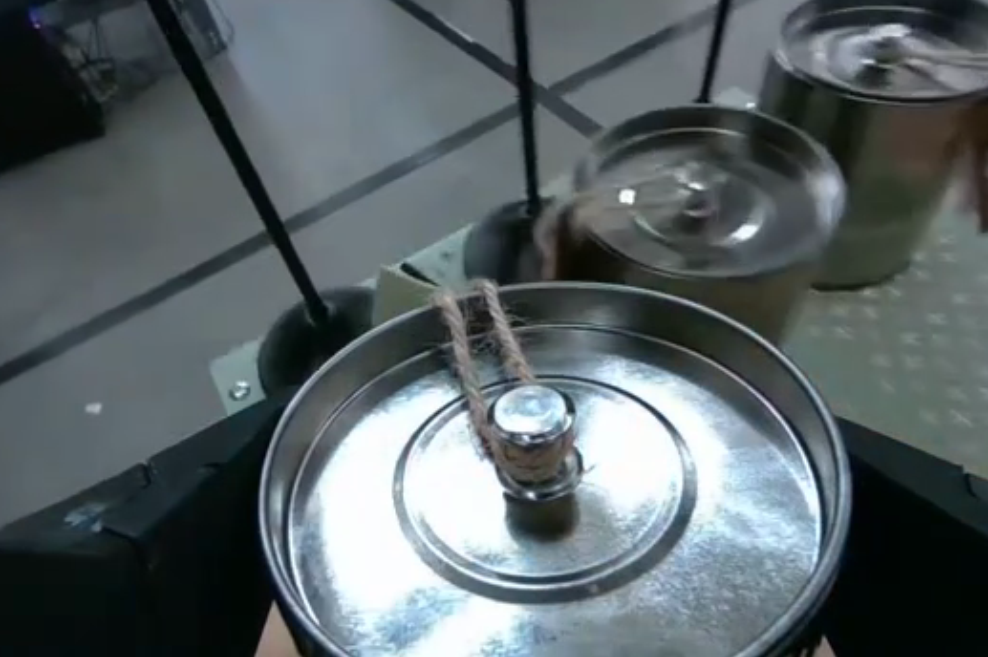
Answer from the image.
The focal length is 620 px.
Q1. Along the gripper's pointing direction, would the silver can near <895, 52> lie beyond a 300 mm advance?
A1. No

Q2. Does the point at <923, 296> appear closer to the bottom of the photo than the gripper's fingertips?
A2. No.

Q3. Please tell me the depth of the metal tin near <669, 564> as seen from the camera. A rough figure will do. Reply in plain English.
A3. I'd estimate 77 mm.

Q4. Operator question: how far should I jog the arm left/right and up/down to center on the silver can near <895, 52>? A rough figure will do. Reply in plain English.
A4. Go 146 mm to the right and 72 mm up.

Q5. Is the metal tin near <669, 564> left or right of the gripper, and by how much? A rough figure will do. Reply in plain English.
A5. 14 mm to the right to line up with the metal tin near <669, 564>.

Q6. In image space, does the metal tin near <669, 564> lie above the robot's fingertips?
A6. No.

